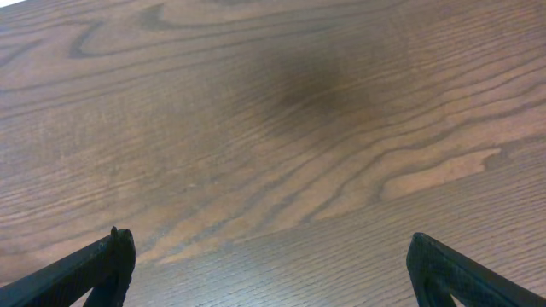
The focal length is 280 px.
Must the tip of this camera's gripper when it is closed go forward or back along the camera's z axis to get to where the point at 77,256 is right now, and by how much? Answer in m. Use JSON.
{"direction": "back", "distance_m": 0.023}

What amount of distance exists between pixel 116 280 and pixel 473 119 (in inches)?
12.63

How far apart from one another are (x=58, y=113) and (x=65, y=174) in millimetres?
71

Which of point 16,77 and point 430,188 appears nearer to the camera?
point 430,188

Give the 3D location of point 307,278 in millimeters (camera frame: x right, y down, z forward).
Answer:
(34, 115, 251)

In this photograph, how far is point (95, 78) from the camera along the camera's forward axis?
1.028ft

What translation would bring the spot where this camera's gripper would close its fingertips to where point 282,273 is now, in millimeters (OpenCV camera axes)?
(12, 76, 158)

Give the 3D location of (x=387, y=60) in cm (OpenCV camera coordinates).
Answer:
(12.5, -9.7, 29.4)

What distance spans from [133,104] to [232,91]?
0.110m

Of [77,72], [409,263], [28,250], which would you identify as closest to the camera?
[409,263]

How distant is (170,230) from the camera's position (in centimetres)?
26.9

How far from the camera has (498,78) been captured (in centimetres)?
28.1

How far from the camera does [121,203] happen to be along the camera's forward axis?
0.279m

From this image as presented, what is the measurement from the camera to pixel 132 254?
0.312 feet

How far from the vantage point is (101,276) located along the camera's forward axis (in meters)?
0.078

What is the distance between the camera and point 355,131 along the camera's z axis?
0.278 meters

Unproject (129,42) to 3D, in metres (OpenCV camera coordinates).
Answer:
(-0.165, -0.129, 0.322)

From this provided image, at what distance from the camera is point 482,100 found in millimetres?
277

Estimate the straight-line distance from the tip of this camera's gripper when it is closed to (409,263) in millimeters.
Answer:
49

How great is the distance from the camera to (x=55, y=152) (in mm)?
296

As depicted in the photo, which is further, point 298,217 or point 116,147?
point 116,147

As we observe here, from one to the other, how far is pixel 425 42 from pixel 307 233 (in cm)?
23.8

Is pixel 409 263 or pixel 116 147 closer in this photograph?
pixel 409 263

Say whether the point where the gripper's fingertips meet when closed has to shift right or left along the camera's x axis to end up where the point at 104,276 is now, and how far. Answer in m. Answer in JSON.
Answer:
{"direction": "left", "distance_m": 0.048}

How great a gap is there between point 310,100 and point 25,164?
1.028 ft

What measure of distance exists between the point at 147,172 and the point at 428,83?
0.305 meters

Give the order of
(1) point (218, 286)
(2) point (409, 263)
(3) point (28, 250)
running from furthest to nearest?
(3) point (28, 250), (1) point (218, 286), (2) point (409, 263)
